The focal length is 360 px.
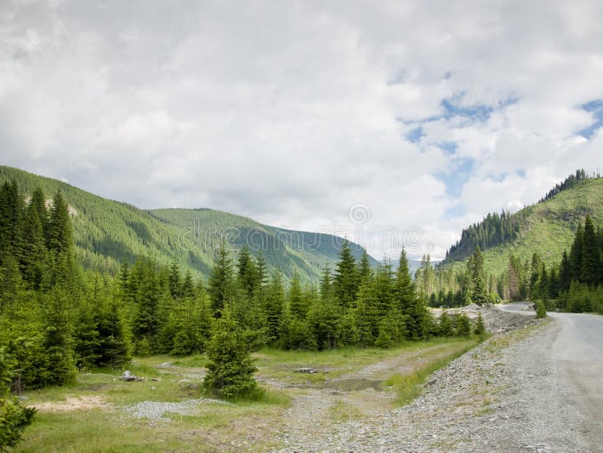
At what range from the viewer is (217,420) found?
15007mm

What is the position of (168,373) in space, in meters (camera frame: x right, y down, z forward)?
(-11.13, 12.36, 30.18)

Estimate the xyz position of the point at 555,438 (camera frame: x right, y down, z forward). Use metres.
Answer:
(6.92, 5.79, 9.63)

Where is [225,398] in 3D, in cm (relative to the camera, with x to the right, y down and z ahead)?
(-406, 923, 1926)

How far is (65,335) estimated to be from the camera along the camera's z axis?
21.9m

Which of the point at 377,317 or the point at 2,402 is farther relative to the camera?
the point at 377,317

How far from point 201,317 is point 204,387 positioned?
22856 millimetres

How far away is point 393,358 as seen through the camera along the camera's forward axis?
3586cm

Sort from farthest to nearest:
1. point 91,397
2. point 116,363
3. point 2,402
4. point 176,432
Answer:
point 116,363, point 91,397, point 176,432, point 2,402

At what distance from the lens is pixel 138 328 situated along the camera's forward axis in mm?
44446

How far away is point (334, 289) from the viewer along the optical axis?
5243 cm

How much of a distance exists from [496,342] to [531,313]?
45.4 metres

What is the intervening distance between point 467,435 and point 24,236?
83.5 metres

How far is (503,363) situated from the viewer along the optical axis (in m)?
21.7

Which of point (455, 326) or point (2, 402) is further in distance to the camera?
point (455, 326)

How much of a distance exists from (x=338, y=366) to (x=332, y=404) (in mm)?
13584

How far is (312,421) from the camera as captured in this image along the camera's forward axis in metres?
16.0

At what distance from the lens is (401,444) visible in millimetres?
11643

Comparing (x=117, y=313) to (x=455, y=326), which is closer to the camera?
(x=117, y=313)

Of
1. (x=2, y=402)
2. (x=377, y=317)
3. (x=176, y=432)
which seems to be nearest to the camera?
(x=2, y=402)

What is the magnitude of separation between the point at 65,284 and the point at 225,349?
43728 mm

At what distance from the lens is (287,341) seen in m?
44.1

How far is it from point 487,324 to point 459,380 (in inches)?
2131
